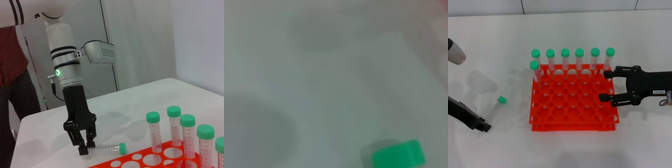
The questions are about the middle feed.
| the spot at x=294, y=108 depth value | 0.178 m |
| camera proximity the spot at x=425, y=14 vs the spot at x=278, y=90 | the spot at x=278, y=90 |
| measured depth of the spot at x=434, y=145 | 0.192 m |
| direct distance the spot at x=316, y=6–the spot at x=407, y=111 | 0.060 m |
